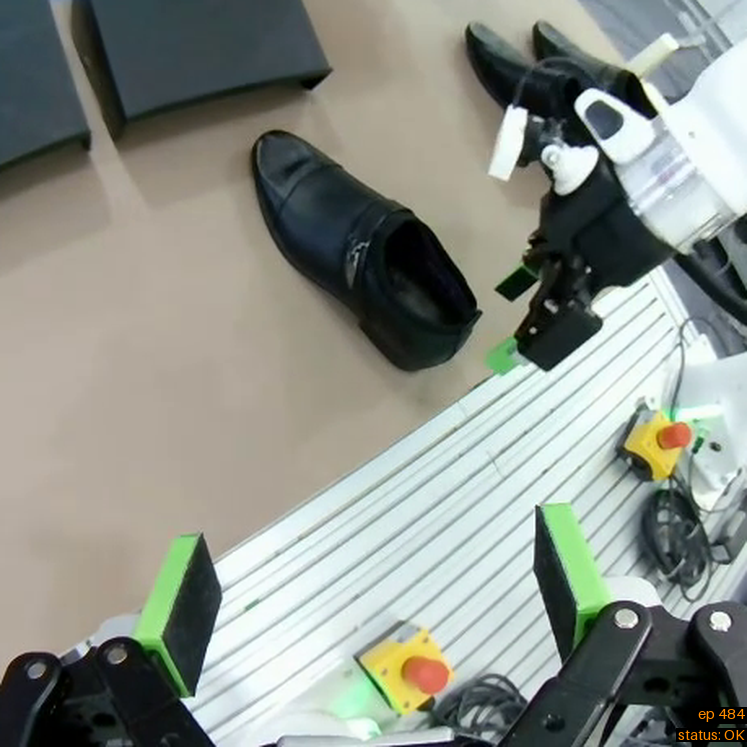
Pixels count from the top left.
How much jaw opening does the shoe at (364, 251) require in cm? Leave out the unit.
10.2

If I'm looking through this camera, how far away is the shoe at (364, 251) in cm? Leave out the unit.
48.4

